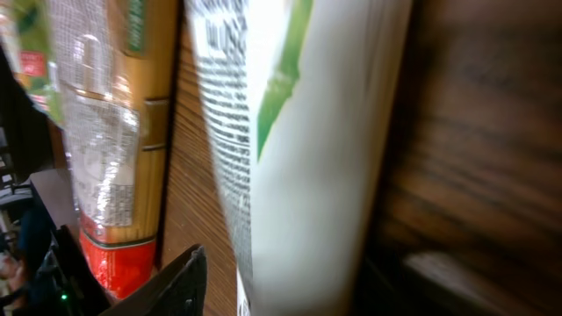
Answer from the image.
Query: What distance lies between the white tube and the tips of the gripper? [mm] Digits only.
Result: 65
